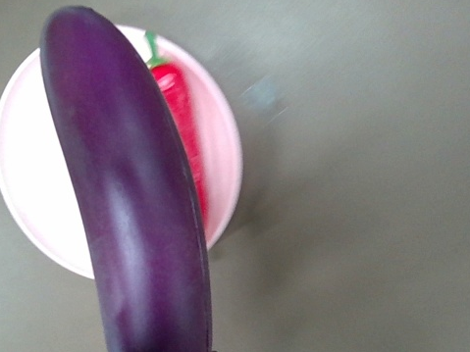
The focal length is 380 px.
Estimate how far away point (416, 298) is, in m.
0.309
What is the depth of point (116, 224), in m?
0.105
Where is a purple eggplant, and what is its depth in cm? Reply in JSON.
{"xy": [116, 127], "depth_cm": 10.0}
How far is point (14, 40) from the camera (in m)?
0.301
